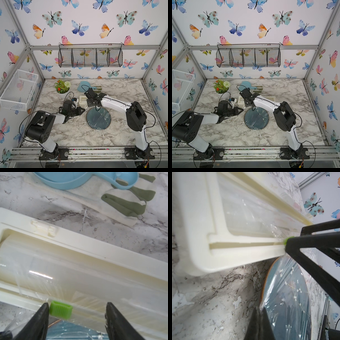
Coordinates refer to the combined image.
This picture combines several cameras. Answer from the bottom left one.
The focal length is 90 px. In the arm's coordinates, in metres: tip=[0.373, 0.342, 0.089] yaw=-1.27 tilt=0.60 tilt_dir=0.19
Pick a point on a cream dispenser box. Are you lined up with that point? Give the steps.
Cream dispenser box: at (71, 247)
Where the gripper would land if it went straight down: (72, 290)
Error right in the image: about -0.004 m
Error up in the image: about 0.060 m
Image right, in the arm's axes = (cos(yaw), sin(yaw)) = (cos(-1.27), sin(-1.27)) = (0.296, -0.955)
Image up, in the arm's axes = (-sin(yaw), cos(yaw)) = (0.955, 0.296)
Move = error right * image right + error up * image up = -0.004 * (0.296, -0.955) + 0.060 * (0.955, 0.296) = (0.056, 0.022) m
Target = tip + move = (0.373, 0.342) + (0.056, 0.022) = (0.429, 0.364) m
Length of the move = sqrt(0.056^2 + 0.022^2) = 0.060 m
Lined up (within 0.02 m)? 0.060 >= 0.02, so no
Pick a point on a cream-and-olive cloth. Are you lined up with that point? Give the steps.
Cream-and-olive cloth: at (127, 201)
Where the gripper would land if it went straight down: (72, 290)
Error right in the image: about 0.108 m
Error up in the image: about 0.162 m
Image right, in the arm's axes = (cos(yaw), sin(yaw)) = (cos(-1.27), sin(-1.27)) = (0.296, -0.955)
Image up, in the arm's axes = (-sin(yaw), cos(yaw)) = (0.955, 0.296)
Move = error right * image right + error up * image up = 0.108 * (0.296, -0.955) + 0.162 * (0.955, 0.296) = (0.187, -0.055) m
Target = tip + move = (0.373, 0.342) + (0.187, -0.055) = (0.560, 0.287) m
Length of the move = sqrt(0.187^2 + (-0.055)^2) = 0.195 m
Lined up (within 0.02 m)? 0.195 >= 0.02, so no
